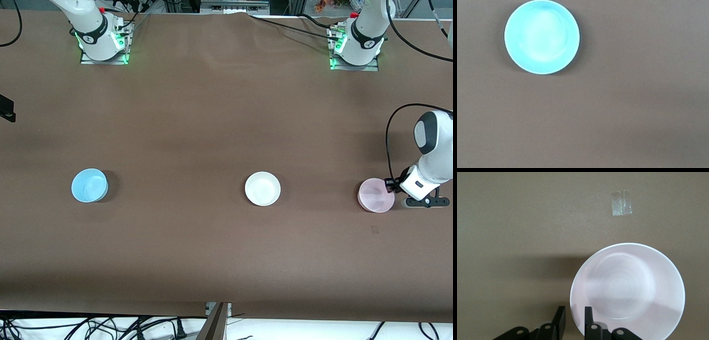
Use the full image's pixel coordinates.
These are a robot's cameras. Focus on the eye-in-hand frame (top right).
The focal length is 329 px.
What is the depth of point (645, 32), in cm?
57.5
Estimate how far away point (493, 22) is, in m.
0.563
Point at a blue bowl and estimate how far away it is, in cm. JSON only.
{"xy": [541, 37], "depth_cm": 56.5}
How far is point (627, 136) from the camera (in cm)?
61.8
